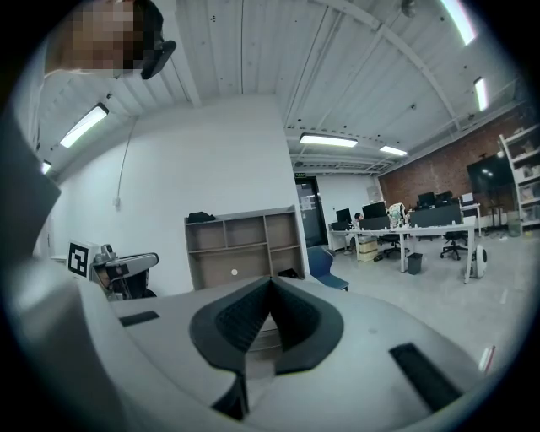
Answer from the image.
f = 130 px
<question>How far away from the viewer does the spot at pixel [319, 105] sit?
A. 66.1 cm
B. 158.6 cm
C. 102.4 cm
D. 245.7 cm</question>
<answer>B. 158.6 cm</answer>
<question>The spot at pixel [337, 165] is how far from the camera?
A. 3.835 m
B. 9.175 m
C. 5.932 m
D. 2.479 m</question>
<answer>A. 3.835 m</answer>
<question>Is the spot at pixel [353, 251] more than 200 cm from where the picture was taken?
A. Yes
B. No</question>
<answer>A. Yes</answer>
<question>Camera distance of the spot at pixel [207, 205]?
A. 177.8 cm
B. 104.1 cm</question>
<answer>B. 104.1 cm</answer>
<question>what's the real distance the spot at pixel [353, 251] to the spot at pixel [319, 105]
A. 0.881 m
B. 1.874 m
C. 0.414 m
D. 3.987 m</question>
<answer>D. 3.987 m</answer>
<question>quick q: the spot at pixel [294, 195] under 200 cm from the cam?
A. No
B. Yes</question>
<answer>B. Yes</answer>
